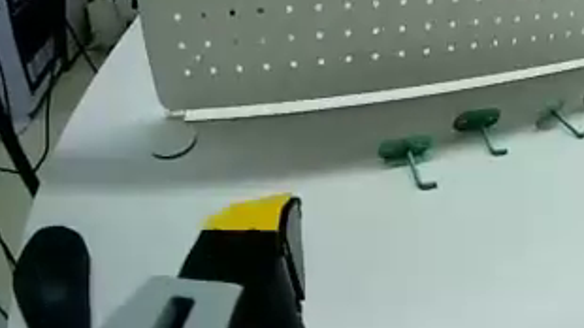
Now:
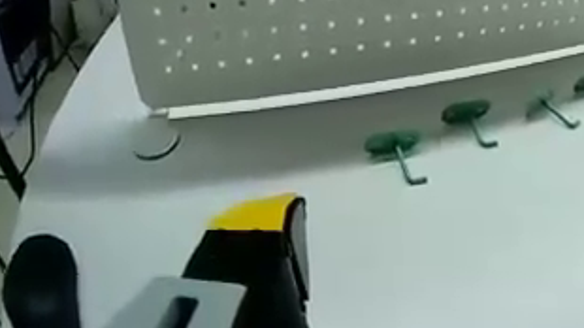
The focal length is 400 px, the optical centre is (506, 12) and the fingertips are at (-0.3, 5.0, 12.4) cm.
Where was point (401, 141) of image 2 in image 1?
[413, 147]
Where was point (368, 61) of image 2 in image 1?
[382, 69]
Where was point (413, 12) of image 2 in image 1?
[427, 22]
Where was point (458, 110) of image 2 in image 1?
[470, 118]
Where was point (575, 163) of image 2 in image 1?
out of view
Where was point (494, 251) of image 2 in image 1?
[500, 255]
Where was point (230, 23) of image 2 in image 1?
[248, 30]
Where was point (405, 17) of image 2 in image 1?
[419, 28]
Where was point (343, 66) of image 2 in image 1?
[358, 74]
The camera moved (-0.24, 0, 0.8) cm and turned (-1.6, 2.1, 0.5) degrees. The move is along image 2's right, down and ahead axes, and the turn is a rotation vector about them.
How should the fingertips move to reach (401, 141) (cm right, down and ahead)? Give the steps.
In image 1: (413, 147)
Lens distortion: small
With the camera's turn undone = (413, 147) rotated by (1.6, -2.1, -0.5) degrees = (399, 137)
Shift in y = 137 - 141 = -4 px, too small to triangulate
Depth by eye ≈ 29.4 cm
Right of the camera ≈ -8.2 cm
Down from the camera ≈ 10.1 cm
Offset = (right, down, depth) - fingertips = (-8.2, 10.1, 29.4) - (-0.3, 5.0, 12.4) = (-7.9, 5.1, 17.0) cm
Between the fingers? no
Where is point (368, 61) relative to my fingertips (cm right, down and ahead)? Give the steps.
In image 1: (382, 69)
Lens distortion: small
With the camera's turn undone = (382, 69) rotated by (1.6, -2.1, -0.5) degrees = (367, 59)
Shift in y = 59 - 61 = -2 px, too small to triangulate
Depth by eye ≈ 35.4 cm
Right of the camera ≈ -12.8 cm
Down from the camera ≈ 4.5 cm
Offset = (right, down, depth) - fingertips = (-12.8, 4.5, 35.4) - (-0.3, 5.0, 12.4) = (-12.5, -0.5, 23.0) cm
Between the fingers? no
